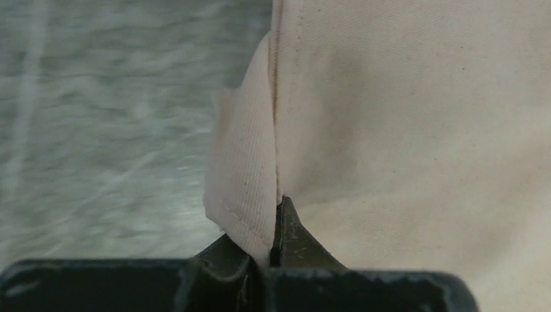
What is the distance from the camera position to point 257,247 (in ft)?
0.287

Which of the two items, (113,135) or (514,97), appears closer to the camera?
(514,97)

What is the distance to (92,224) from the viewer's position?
24.7 centimetres

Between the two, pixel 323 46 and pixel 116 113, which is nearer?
pixel 323 46

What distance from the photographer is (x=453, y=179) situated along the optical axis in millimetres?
204

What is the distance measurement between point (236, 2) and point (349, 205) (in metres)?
0.138

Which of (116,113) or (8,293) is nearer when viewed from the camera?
(8,293)

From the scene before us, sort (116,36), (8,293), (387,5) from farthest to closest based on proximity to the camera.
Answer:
(116,36), (387,5), (8,293)

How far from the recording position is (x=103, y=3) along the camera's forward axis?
0.653 ft

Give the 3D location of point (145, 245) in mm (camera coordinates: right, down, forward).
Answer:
(-97, 67, 253)

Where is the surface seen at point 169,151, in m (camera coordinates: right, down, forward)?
(-0.071, -0.003, 0.229)

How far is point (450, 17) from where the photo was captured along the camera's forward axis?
180 mm

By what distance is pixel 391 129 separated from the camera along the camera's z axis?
194 mm

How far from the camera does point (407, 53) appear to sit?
0.183m

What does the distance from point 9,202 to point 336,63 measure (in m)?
0.242

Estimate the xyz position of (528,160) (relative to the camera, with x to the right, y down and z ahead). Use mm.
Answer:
(162, 3, 206)

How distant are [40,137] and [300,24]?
0.183 m

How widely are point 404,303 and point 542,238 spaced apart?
26.2 cm

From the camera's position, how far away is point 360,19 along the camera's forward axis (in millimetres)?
177

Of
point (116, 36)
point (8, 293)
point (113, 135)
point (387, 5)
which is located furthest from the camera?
point (113, 135)

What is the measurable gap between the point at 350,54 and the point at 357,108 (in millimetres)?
30

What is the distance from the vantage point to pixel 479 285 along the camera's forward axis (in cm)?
22.5

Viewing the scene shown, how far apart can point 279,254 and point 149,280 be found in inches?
2.09
